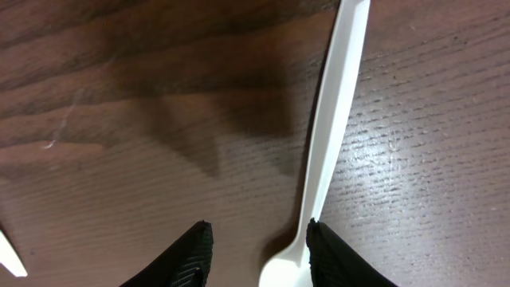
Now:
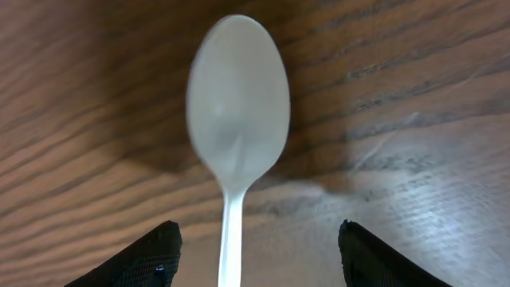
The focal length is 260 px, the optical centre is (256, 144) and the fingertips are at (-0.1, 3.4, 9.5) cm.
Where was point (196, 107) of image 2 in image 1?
out of view
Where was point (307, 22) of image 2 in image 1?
out of view
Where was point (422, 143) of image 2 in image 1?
[101, 119]
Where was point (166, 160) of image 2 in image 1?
out of view
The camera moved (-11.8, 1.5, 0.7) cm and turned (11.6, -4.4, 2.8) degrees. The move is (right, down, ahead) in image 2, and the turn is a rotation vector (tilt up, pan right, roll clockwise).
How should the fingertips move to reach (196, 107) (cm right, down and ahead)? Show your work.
Match in image 1: out of view, so can't triangulate
Depth by eye ≈ 9.5 cm
Right of the camera = (x - centre x) * depth / focal length = (196 - 256) * 9.5 / 260 = -2.2 cm
Down from the camera = (y - centre y) * depth / focal length = (107 - 144) * 9.5 / 260 = -1.4 cm
From the fingertips = (right, down, depth) - fingertips = (-2.2, -1.4, 9.5) - (-0.1, 3.4, 9.5) = (-2.1, -4.8, 0.0) cm
Between the fingers? no
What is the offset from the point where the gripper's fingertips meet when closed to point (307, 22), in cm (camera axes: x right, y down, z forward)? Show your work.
Match in image 1: out of view, so can't triangulate
Depth by eye ≈ 9.0 cm
Right of the camera = (x - centre x) * depth / focal length = (307 - 256) * 9.0 / 260 = 1.8 cm
Down from the camera = (y - centre y) * depth / focal length = (22 - 144) * 9.0 / 260 = -4.2 cm
From the fingertips = (right, down, depth) - fingertips = (1.8, -4.2, 9.0) - (-0.1, 3.4, 9.5) = (1.9, -7.6, -0.5) cm
Between the fingers? no
